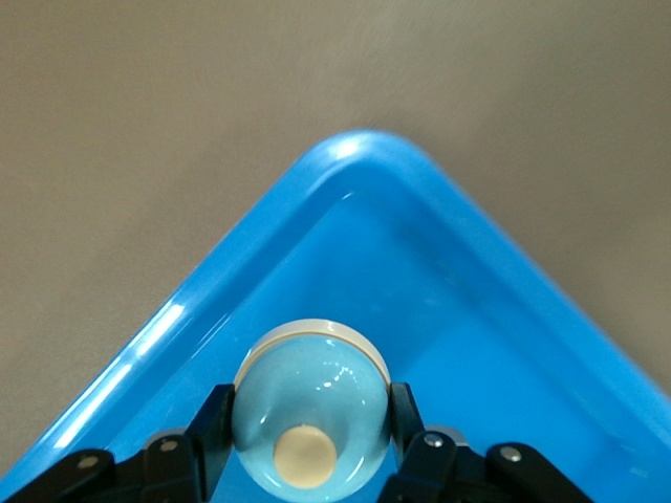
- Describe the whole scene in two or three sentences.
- A glossy, rounded light blue object with a cream rim and a cream circle sits between two black gripper fingers. Below it is a bright blue tray with a rounded corner and raised edges. The tray rests on a plain tan or brownish surface.
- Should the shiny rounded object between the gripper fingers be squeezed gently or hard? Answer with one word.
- Gently
- Tell me how far into the scene pixel (127,134) sits, measured from the camera. (in inches)
- 7.6 inches.
- Tell me how far into the scene pixel (439,46) sits, measured from the camera. (in inches)
- 7.6 inches.
- Of the light blue bell located at (311,414) and pixel (631,148), which one is farther from the camera?
- Pixel (631,148).
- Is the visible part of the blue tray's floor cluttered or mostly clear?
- Mostly clear
- How much distance separates the camera from pixel (81,156) (inches)?
- 7.7 inches.
